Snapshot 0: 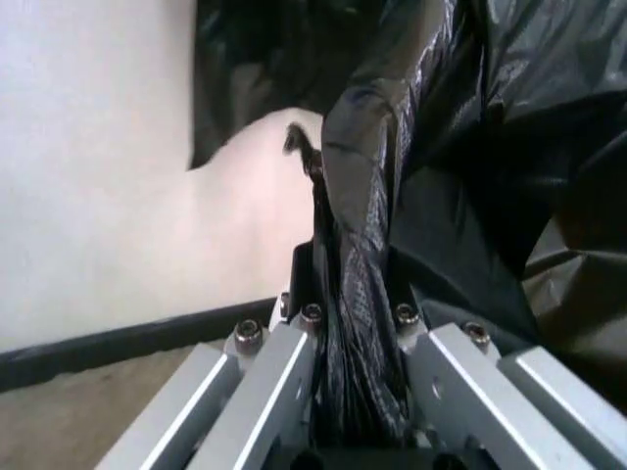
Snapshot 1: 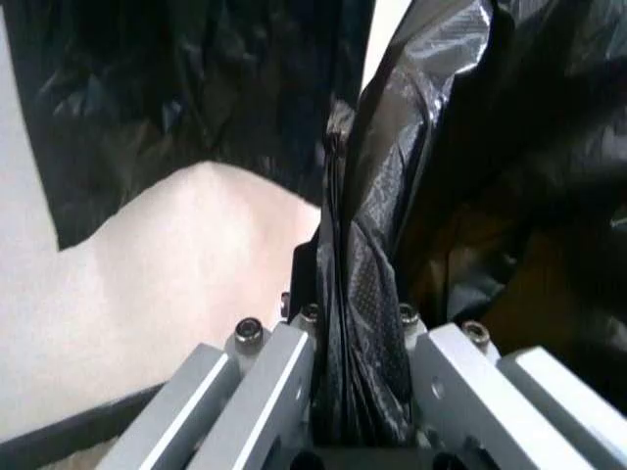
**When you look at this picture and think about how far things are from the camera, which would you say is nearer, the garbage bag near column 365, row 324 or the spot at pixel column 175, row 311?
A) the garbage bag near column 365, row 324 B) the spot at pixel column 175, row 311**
A)

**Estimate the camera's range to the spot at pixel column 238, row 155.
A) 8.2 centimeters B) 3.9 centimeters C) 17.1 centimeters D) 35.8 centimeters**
D)

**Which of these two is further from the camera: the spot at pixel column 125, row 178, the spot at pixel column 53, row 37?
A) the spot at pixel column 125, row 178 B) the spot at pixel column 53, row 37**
A)

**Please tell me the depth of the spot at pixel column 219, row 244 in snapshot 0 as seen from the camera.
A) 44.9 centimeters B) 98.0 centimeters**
A)

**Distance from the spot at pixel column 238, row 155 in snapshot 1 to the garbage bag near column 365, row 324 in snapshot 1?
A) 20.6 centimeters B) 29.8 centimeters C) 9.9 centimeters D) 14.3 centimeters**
B)

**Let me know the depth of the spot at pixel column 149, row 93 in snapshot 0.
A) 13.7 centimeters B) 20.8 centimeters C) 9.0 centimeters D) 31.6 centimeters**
D)

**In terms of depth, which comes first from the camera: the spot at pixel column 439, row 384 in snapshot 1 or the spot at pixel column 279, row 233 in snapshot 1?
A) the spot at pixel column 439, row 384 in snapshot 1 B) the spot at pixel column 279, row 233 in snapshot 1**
A)

